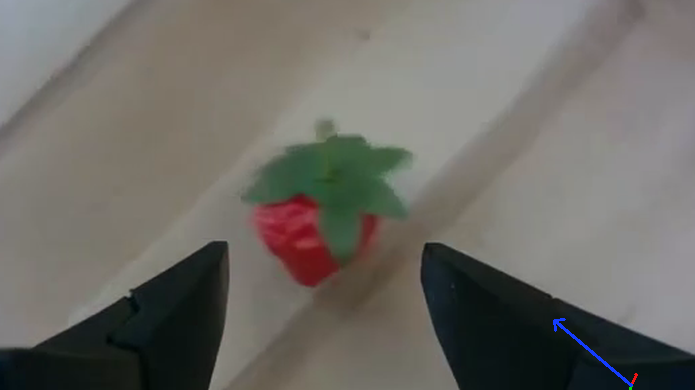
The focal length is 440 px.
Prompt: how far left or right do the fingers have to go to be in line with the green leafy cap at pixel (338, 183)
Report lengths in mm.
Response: Right: 3mm.

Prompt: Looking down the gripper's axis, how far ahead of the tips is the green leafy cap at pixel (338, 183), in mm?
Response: 7mm.

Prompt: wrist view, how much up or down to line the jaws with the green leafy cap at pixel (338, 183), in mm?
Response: Up: 18mm.

